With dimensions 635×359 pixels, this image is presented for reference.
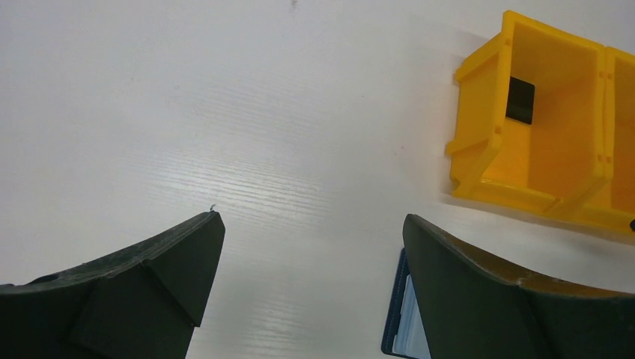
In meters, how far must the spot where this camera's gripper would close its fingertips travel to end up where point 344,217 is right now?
0.17

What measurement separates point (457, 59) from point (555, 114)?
0.12m

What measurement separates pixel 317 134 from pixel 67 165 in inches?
8.75

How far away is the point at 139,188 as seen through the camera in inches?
11.16

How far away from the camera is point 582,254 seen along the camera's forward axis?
377 millimetres

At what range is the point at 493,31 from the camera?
397 mm

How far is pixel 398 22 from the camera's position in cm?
36.9

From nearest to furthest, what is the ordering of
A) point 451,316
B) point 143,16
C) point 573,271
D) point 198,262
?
point 451,316, point 198,262, point 143,16, point 573,271

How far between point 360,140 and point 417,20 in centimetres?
16.7

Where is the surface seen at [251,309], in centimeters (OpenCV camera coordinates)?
(-6.3, 11.2, 28.9)

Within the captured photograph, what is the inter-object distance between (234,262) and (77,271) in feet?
0.72

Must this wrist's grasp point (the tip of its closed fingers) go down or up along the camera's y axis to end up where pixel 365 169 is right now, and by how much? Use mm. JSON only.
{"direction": "up", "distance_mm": 31}

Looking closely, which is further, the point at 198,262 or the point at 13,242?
the point at 13,242

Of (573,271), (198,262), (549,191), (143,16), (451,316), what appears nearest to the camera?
(451,316)

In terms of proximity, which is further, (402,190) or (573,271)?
(573,271)

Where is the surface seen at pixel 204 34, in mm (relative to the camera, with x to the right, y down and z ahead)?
(-116, -147, 317)

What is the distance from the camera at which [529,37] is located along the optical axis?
31.9 cm

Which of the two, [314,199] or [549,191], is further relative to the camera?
[549,191]

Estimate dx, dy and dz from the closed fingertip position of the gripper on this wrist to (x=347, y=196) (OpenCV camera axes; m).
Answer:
(0.030, -0.004, 0.175)

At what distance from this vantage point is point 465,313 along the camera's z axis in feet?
0.27

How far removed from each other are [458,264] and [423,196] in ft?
0.87

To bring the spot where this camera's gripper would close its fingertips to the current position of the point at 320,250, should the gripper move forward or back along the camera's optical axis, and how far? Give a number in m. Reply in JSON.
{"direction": "forward", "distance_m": 0.161}

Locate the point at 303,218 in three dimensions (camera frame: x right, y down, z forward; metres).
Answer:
(-0.018, 0.033, 0.312)

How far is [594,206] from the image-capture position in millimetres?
337

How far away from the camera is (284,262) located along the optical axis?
302 millimetres

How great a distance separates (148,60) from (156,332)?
0.941 ft

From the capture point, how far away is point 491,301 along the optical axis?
70mm
